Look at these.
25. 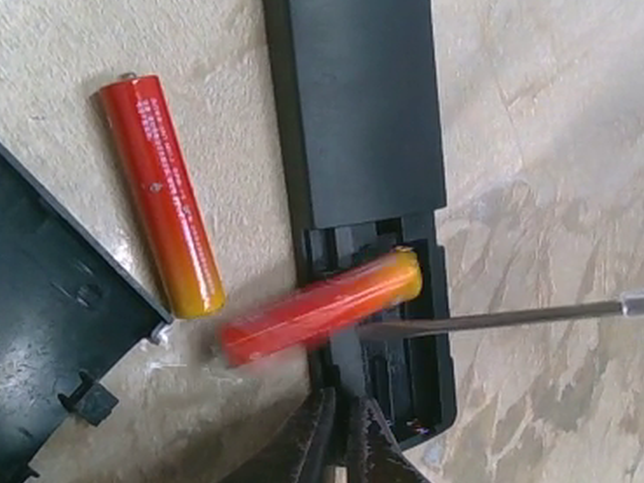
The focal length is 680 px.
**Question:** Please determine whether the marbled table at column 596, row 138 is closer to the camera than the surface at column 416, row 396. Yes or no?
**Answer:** no

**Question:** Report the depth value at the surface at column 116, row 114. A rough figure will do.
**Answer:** 0.12 metres

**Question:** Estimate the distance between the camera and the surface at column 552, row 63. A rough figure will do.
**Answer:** 0.21 metres

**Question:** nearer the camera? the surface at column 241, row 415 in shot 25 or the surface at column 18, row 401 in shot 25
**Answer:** the surface at column 18, row 401 in shot 25

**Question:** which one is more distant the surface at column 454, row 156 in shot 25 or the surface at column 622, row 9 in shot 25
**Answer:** the surface at column 622, row 9 in shot 25

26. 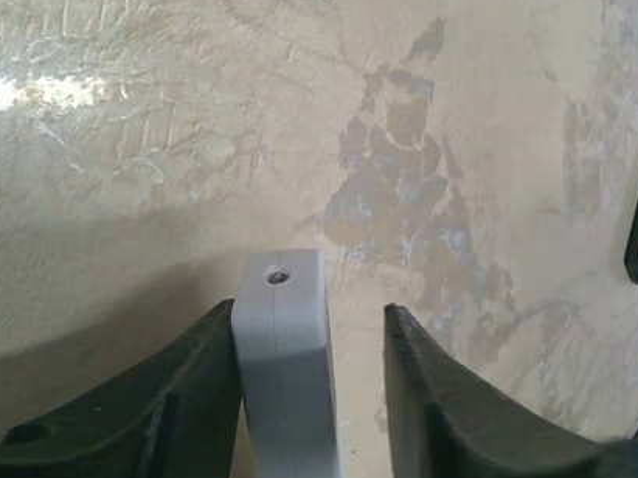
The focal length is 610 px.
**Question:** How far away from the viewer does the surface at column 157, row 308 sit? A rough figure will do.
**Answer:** 0.16 metres

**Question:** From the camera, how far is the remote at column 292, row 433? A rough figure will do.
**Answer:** 0.14 metres

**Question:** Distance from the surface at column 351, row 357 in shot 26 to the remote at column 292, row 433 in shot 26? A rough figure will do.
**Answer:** 0.08 metres

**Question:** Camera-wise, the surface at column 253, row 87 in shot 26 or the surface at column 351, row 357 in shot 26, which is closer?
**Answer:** the surface at column 253, row 87 in shot 26

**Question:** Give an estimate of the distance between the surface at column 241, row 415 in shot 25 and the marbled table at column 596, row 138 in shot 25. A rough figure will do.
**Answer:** 0.15 metres

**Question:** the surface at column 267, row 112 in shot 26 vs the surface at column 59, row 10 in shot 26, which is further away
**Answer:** the surface at column 267, row 112 in shot 26

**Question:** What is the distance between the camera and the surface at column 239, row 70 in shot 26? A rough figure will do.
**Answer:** 0.18 metres

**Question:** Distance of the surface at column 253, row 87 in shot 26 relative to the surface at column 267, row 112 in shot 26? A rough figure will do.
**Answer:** 0.01 metres

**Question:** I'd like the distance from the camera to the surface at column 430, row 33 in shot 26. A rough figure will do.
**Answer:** 0.25 metres

